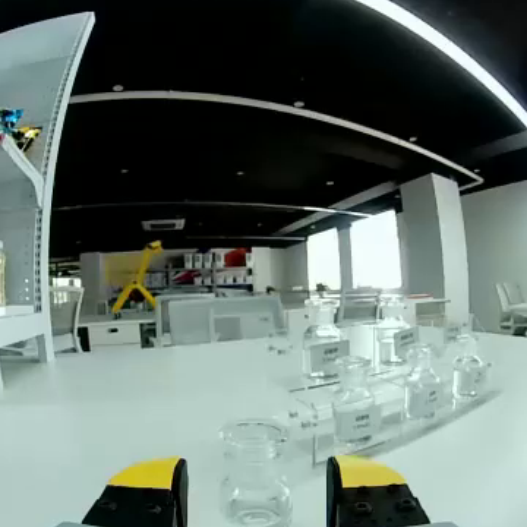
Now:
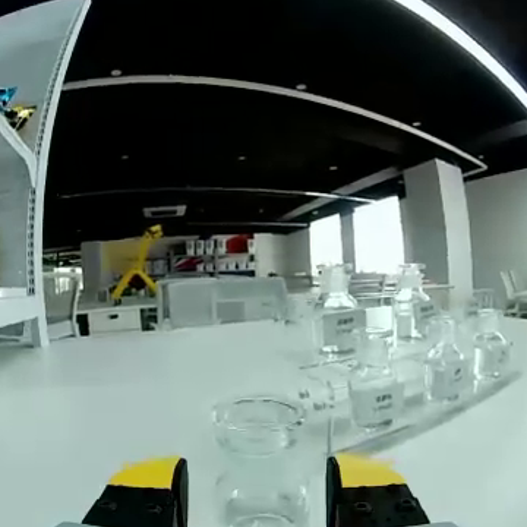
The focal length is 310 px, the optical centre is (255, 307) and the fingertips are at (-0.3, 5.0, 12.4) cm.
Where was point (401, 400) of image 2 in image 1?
[379, 419]
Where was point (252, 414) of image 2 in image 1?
[248, 434]
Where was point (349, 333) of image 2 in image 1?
[333, 361]
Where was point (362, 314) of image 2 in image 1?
[346, 344]
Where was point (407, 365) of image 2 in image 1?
[387, 387]
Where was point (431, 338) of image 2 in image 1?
[410, 364]
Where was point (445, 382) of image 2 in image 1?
[421, 403]
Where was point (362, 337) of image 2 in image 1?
[344, 366]
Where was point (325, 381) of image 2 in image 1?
[310, 404]
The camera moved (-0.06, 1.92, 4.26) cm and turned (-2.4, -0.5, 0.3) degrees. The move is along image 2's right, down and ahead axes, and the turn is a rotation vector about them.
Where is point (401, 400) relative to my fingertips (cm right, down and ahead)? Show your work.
Match in image 1: (379, 419)
Lens distortion: too large to triangulate
Estimated depth ≈ 24.7 cm
Right of the camera ≈ 13.1 cm
Down from the camera ≈ 8.3 cm
Offset = (right, down, depth) - fingertips = (13.1, 8.3, 24.7) - (-0.3, 5.0, 12.4) = (13.4, 3.3, 12.3) cm
Between the fingers? no
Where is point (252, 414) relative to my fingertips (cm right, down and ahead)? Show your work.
Match in image 1: (248, 434)
Lens distortion: small
With the camera's turn undone = (248, 434) rotated by (2.4, 0.5, -0.3) degrees = (251, 419)
Disparity in y = 419 - 414 = 5 px, too small to triangulate
Estimated depth ≈ 11.8 cm
Right of the camera = (x - centre x) · depth / focal length = (252 - 255) · 11.8 / 310 = -0.1 cm
Down from the camera = (y - centre y) · depth / focal length = (414 - 307) · 11.8 / 310 = 4.1 cm
Offset = (right, down, depth) - fingertips = (-0.1, 4.1, 11.8) - (-0.3, 5.0, 12.4) = (0.2, -0.9, -0.6) cm
Between the fingers? yes
